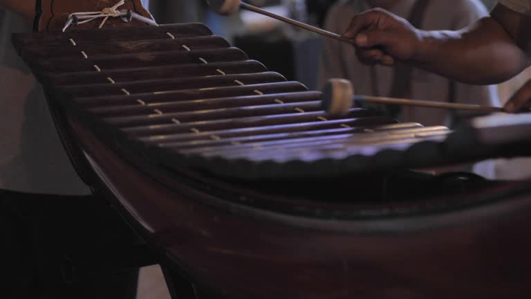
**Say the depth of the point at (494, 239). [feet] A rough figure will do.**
5 feet

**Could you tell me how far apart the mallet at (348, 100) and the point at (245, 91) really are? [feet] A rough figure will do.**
1 foot

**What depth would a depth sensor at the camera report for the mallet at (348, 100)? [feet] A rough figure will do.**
6 feet

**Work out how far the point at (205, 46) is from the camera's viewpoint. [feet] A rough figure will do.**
7 feet

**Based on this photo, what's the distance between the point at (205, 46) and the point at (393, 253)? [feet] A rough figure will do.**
2 feet

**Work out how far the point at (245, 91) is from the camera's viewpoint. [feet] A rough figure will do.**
6 feet

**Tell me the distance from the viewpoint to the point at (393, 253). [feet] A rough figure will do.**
5 feet

